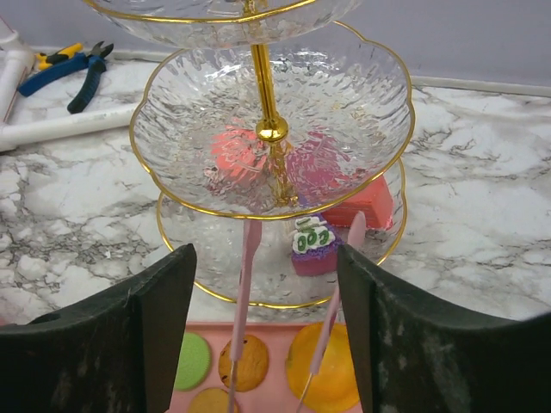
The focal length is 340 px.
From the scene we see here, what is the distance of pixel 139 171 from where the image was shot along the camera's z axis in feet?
1.328

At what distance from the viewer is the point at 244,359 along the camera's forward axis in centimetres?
27.4

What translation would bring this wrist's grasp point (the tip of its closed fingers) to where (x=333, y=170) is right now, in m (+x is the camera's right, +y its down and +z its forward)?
(0.043, -0.045, 0.078)

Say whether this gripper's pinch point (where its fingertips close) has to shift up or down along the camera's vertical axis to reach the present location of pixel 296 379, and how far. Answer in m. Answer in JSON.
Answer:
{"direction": "down", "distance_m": 0.105}

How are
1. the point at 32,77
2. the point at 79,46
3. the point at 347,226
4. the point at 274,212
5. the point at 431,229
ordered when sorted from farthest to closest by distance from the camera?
the point at 79,46, the point at 32,77, the point at 431,229, the point at 347,226, the point at 274,212

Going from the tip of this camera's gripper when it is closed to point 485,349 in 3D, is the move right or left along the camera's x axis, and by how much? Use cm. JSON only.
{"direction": "right", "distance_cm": 3.4}

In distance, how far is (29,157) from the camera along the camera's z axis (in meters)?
0.438

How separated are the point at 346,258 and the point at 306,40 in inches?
8.34

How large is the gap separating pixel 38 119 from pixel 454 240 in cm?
55.7

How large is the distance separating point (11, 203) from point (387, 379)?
0.474 metres

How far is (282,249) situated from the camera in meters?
0.332

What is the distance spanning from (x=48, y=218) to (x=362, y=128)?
0.359 m

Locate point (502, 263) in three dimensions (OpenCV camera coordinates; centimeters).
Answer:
(20.2, 4.9, 30.1)

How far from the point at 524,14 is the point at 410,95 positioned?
0.873 feet

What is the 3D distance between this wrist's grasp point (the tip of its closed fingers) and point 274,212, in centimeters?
5.5

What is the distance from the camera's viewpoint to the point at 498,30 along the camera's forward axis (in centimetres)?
38.2

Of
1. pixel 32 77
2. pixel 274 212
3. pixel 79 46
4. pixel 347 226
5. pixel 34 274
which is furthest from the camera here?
pixel 79 46

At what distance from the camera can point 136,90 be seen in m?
0.487

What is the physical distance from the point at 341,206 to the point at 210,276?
14.3cm

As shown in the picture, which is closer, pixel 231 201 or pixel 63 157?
pixel 231 201

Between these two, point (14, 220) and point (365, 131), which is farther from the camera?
point (14, 220)

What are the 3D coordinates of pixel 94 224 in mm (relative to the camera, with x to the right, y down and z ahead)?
(-204, 18, 371)

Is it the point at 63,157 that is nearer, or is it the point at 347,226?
the point at 347,226

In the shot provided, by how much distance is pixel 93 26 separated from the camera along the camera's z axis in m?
0.530

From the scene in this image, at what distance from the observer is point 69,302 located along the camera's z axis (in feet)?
1.073

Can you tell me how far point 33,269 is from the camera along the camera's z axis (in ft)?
1.148

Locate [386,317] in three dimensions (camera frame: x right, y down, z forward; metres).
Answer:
(0.026, 0.026, 0.081)
